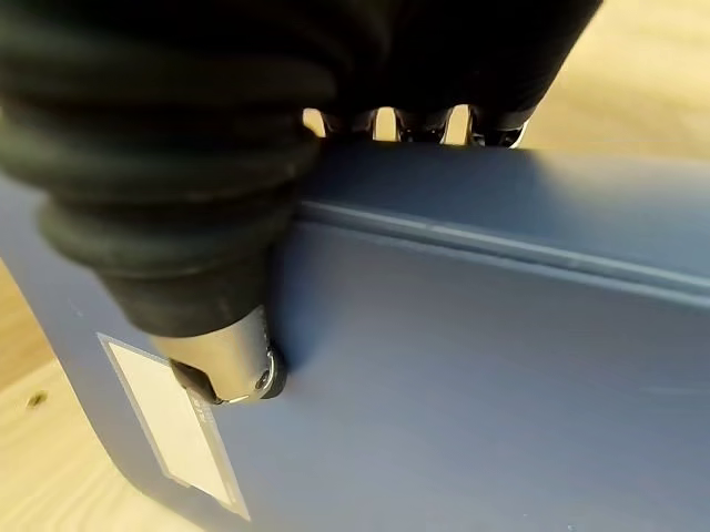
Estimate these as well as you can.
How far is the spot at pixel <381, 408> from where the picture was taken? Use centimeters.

9.1 centimeters.

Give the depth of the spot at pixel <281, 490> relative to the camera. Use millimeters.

136 millimeters.

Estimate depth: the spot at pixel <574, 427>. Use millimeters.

71 millimeters.

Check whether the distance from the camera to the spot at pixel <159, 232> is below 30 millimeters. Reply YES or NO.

NO.

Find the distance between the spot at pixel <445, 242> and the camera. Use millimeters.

64 millimeters.

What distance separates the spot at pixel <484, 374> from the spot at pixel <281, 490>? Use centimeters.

10.2 centimeters.

